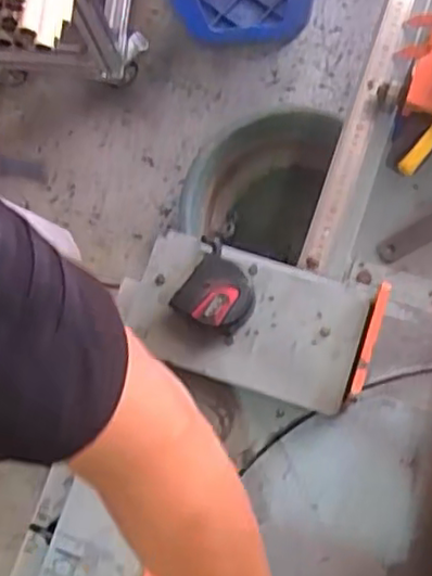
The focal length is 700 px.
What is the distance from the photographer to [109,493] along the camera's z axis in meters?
0.36

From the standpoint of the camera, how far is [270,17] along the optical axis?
4.691ft

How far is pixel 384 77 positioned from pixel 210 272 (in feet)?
1.03

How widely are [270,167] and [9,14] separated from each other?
56.7 cm

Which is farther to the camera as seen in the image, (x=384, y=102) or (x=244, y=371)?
(x=384, y=102)

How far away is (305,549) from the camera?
604mm

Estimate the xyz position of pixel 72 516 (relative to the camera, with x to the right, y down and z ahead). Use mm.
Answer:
(-123, 197, 636)

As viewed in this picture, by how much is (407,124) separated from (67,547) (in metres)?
0.54

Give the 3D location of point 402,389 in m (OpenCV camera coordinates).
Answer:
(0.167, 0.090, 0.625)

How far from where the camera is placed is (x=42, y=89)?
140.4 cm

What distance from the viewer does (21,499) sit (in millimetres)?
1299

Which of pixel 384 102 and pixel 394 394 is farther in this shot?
pixel 384 102

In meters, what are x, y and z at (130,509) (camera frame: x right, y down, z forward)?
(-0.043, 0.112, 0.372)

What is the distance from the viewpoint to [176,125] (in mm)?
1366

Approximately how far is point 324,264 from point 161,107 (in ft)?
2.59

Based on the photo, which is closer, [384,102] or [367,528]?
[367,528]

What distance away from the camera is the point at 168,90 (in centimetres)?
142.1

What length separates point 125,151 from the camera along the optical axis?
4.711 feet

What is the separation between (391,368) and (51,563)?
0.34m

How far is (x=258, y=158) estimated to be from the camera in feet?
4.40

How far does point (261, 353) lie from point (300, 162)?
757mm
